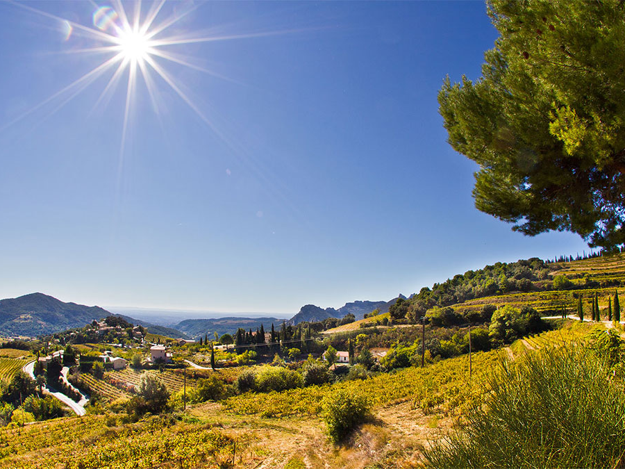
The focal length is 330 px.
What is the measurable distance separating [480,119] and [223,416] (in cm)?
2509

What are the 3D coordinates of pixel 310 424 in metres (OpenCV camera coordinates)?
(-0.15, 10.81, 18.74)

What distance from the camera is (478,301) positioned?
70.6 m

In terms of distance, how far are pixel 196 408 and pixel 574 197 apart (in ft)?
102

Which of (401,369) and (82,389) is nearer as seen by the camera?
(401,369)

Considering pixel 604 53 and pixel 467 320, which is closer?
pixel 604 53

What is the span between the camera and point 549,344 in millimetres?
3011

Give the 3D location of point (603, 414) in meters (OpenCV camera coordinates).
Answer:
(1.88, 1.17, 2.16)

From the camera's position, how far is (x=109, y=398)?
55.4 meters

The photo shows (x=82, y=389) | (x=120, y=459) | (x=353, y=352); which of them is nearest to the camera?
(x=120, y=459)

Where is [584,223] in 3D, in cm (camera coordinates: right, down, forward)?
(548, -22, 673)

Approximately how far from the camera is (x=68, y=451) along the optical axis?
1795cm

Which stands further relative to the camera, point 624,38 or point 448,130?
point 448,130

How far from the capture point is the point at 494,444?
84.3 inches

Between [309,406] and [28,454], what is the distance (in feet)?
57.1

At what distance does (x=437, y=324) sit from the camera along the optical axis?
2237 inches

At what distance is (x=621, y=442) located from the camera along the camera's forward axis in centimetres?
213

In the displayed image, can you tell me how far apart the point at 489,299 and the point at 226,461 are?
2684 inches

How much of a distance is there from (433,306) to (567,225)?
7645 centimetres

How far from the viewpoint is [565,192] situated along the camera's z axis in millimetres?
6855

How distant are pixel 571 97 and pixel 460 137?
8.04 feet

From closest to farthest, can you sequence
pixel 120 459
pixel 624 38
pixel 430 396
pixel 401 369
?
pixel 624 38 < pixel 120 459 < pixel 430 396 < pixel 401 369

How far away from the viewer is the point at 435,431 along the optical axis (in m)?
10.5
